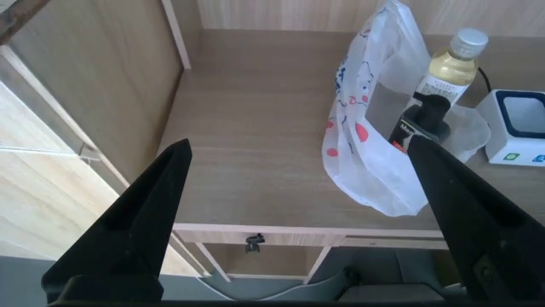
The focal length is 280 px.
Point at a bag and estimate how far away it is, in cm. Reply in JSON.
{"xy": [370, 170], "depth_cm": 39.3}
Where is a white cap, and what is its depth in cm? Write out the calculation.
Pixel: (470, 39)
Edge pixels: (454, 36), (482, 50)
Size in the image = √((482 - 454)² + (50 - 36)²) = 31 px
Actual size ≈ 3.8 cm
Depth = focal length · actual size / size in the image = 280 · 3.8 / 31 = 34.3 cm
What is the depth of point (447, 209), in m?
0.100
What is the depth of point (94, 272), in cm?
7.1
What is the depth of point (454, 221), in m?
0.097
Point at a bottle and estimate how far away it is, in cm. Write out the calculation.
Pixel: (447, 80)
Edge pixels: (434, 54), (475, 74)
Size in the image = √((475 - 434)² + (74 - 54)²) = 46 px
Actual size ≈ 5.9 cm
Depth = focal length · actual size / size in the image = 280 · 5.9 / 46 = 35.9 cm
